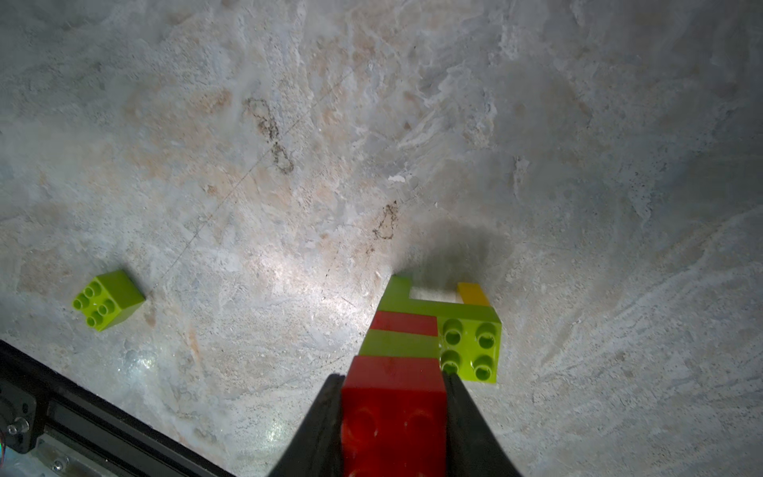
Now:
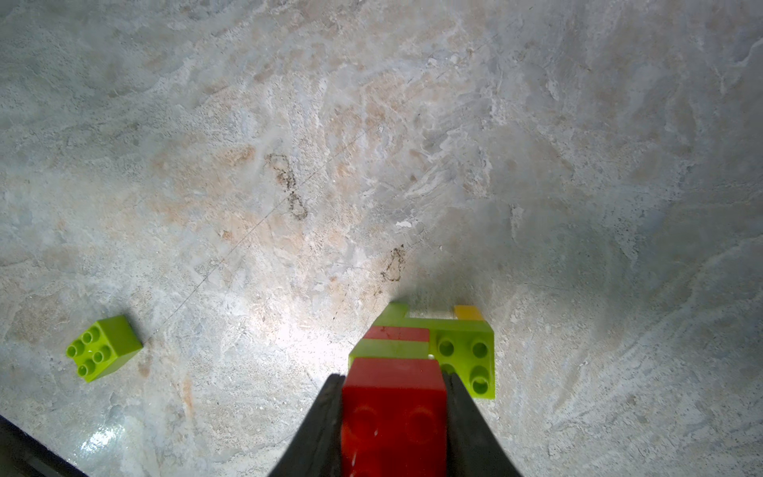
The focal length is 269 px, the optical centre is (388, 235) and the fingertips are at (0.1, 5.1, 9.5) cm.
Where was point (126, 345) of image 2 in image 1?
[128, 299]
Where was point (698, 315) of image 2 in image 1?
[706, 276]
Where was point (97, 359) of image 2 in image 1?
[102, 312]
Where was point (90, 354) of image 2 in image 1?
[95, 307]
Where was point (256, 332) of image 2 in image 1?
[252, 287]
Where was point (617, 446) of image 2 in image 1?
[600, 396]
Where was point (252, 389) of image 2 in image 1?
[252, 339]
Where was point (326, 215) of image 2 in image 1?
[313, 168]
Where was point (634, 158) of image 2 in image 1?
[665, 100]
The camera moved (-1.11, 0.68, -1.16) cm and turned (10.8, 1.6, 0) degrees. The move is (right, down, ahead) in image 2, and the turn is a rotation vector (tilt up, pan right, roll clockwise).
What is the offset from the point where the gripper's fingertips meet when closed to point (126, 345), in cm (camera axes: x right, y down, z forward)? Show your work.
Match in image 1: (128, 299)
Lens distortion: small
Without the rotation = (128, 299) rotated by (-10.8, -1.6, 0) degrees = (95, 359)
Disparity in x = 95 - 126 = -31 px
Pixels from centre = 95 - 388 = -293 px
Depth = (focal length · move right - pixels from centre · move ahead) / disparity = (269 · (-1.11) - (-293) · (-1.16)) / (-31) = (-298.59 - 339.88) / (-31) = -638.47 / (-31) = 20.6 cm
Right of the camera ≈ -20.3 cm
Down from the camera ≈ 7.9 cm
Offset = (right, down, depth) - fingertips = (-20.3, 7.9, 20.6) - (0.1, 5.1, 9.5) = (-20.4, 2.8, 11.1) cm
Between the fingers? no
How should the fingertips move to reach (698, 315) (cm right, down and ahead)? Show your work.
Match in image 1: (706, 276)
Lens distortion: small, but non-square pixels can throw off triangulation
Depth by eye ≈ 18.3 cm
Right of the camera ≈ 21.2 cm
Down from the camera ≈ 5.1 cm
Offset = (right, down, depth) - fingertips = (21.2, 5.1, 18.3) - (0.1, 5.1, 9.5) = (21.1, 0.0, 8.8) cm
Between the fingers? no
